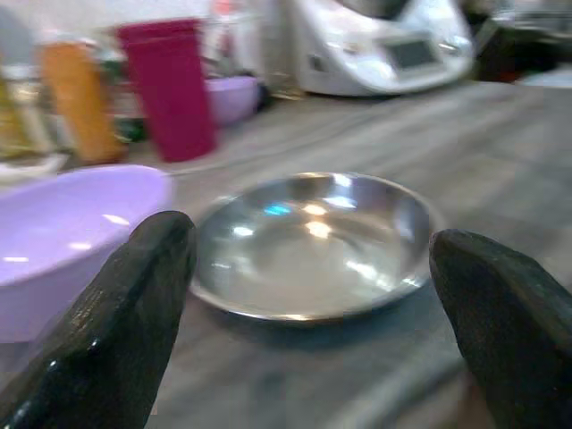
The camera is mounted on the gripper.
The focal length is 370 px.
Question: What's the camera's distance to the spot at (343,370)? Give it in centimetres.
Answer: 16.1 centimetres

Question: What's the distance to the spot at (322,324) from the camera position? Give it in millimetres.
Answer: 171 millimetres

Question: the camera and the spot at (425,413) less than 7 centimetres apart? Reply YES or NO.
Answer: NO

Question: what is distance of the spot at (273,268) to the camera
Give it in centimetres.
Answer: 22.8 centimetres

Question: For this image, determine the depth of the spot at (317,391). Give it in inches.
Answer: 6.0 inches

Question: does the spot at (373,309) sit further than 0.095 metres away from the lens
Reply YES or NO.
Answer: YES

